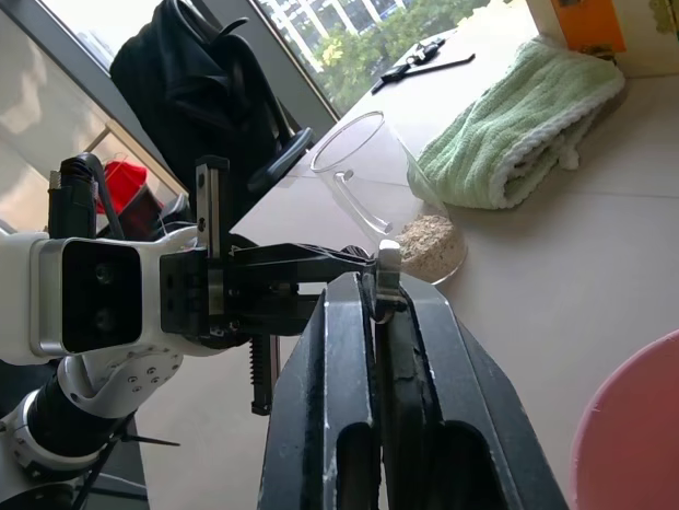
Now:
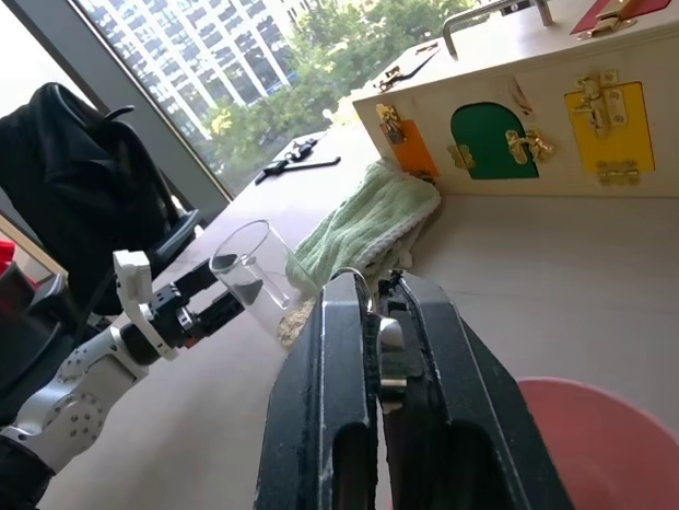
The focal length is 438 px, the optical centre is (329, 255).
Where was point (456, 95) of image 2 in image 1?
out of view
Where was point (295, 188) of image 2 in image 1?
[419, 94]
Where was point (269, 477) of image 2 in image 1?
on the gripper
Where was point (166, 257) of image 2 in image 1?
[277, 175]
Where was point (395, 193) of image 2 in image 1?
[560, 73]
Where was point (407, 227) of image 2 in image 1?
[576, 115]
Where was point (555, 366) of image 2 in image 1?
out of view
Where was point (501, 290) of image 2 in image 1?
out of view
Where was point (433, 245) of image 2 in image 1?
[609, 139]
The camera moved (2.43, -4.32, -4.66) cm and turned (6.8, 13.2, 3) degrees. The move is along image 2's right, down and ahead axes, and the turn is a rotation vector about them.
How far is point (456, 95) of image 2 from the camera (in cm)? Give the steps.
Match in image 1: out of view, so can't triangulate
Depth ≈ 35.0 cm
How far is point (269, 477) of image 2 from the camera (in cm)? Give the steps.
Match in image 1: it moves with the camera, so can't triangulate
Depth ≈ 5.6 cm
